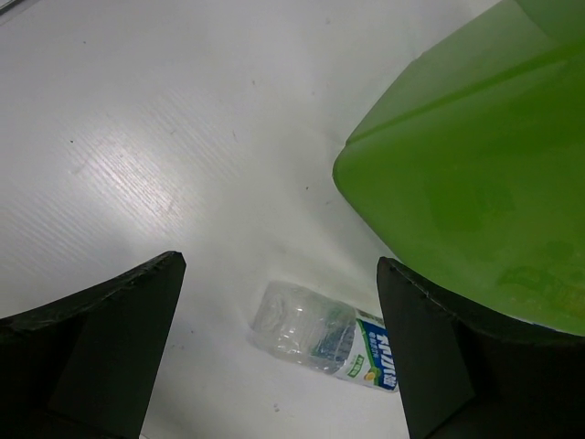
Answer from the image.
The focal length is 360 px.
### Determine the additional camera distance of pixel (352, 24) over pixel (128, 182). Round it. Use a full sentence.
In this image, pixel (352, 24) is behind pixel (128, 182) by roughly 9 centimeters.

### Any idea how far pixel (365, 240) is from pixel (352, 24)? Round it. Use a full sentence.
The segment joining pixel (365, 240) and pixel (352, 24) has a length of 24 centimeters.

### distance camera pixel (365, 240)
Round it. Use a full sentence.
The camera sees pixel (365, 240) at a depth of 40 centimeters.

### Please compare pixel (18, 301) and pixel (568, 100) and say which is nearer to the camera. Use a full sentence.
Comparing pixel (18, 301) with pixel (568, 100), the nearer to the camera is pixel (568, 100).

### Of pixel (399, 416) and pixel (167, 119), is the latter farther from the camera?
no

### Give me the direct distance from pixel (128, 182) to pixel (568, 100). Round it. Use a full sentence.
Pixel (568, 100) lies at a distance from pixel (128, 182) of about 30 centimeters.

